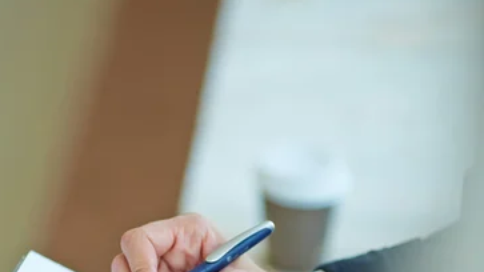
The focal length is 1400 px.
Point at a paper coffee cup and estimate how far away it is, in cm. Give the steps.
Pixel: (300, 202)
Endpoints: (294, 271), (306, 147)
Size in pixels = √((306 - 294)² + (271 - 147)²) = 125 px
Actual size ≈ 11.9 cm
Distance from the camera = focal length · actual size / size in pixels = 1400 · 11.9 / 125 = 133.3 cm
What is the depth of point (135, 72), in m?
1.597
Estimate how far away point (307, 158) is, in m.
1.353
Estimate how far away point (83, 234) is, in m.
1.365
